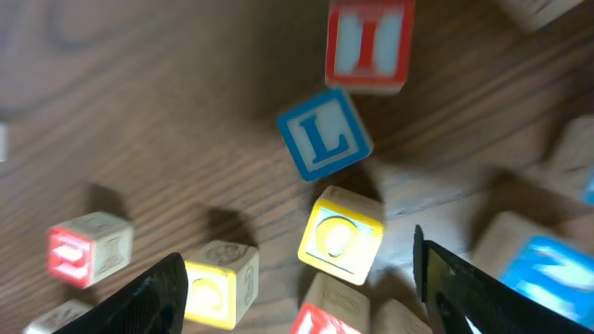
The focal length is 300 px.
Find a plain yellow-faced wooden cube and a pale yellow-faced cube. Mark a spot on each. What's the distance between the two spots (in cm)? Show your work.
Plain yellow-faced wooden cube: pixel (343, 235), depth ~ 12.0 cm
Pale yellow-faced cube: pixel (396, 320), depth ~ 13.6 cm
Difference in the image plane ~ 5.0 cm
Depth difference = 13.6 - 12.0 = 1.6 cm
Total distance = sqrt(difference in the image plane**2 + depth difference**2) = sqrt(5.0**2 + 1.6**2) = 5.2 cm
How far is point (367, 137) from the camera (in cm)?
11.8
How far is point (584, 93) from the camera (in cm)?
11.9
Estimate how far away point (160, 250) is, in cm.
18.4
